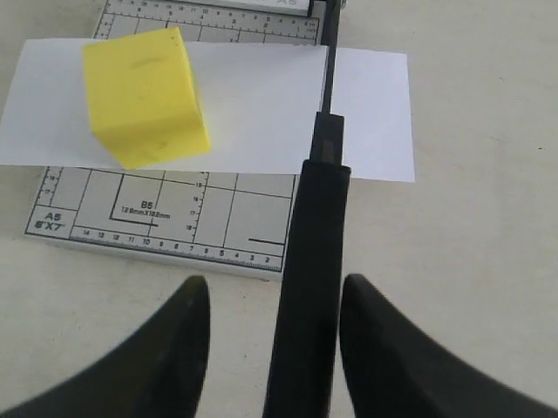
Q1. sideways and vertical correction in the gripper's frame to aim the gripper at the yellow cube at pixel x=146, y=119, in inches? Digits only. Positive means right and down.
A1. (-2.9, -0.9)

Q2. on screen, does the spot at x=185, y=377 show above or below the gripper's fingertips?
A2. Below

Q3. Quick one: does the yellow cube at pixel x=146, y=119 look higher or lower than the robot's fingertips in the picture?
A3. Higher

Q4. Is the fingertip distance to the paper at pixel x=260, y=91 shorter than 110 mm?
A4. Nope

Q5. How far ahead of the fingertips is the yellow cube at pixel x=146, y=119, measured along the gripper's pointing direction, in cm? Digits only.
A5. 14.7

